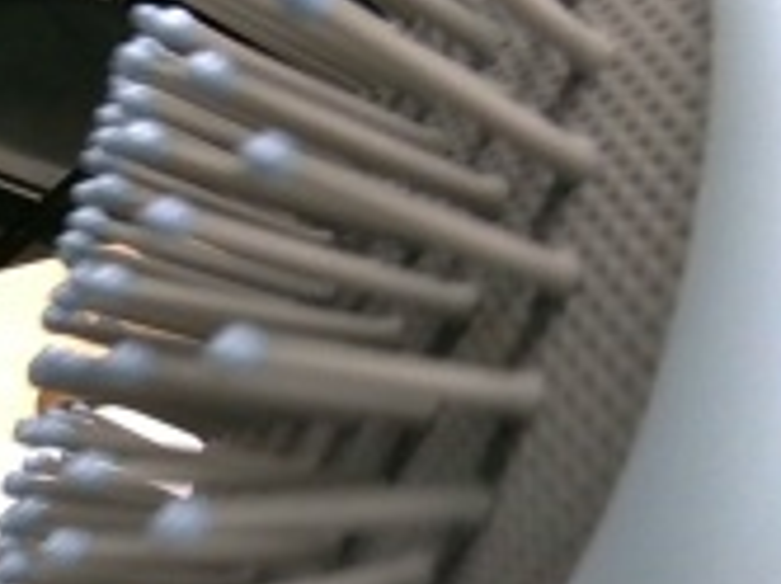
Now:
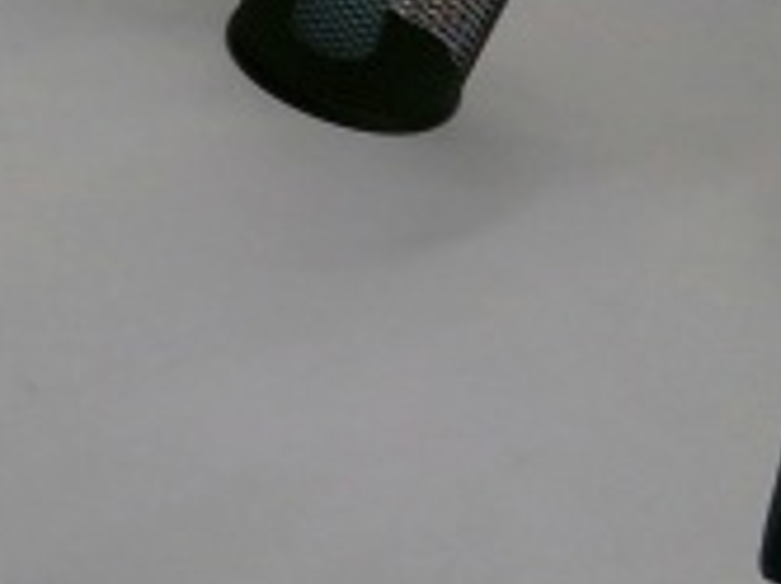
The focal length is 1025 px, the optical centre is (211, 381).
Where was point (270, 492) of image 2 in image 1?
out of view
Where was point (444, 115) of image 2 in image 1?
out of view
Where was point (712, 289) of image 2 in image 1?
out of view
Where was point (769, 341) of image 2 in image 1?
out of view
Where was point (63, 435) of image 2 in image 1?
out of view
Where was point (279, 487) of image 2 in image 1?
out of view
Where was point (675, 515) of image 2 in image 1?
out of view
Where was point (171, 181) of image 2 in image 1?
out of view
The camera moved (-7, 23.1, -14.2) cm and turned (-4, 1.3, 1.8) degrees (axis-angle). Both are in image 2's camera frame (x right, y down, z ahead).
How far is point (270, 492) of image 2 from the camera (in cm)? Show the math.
Match in image 1: out of view, so can't triangulate
Estimated depth ≈ 21.2 cm
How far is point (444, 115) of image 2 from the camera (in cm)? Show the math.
Match in image 1: out of view, so can't triangulate
Estimated depth ≈ 33.7 cm
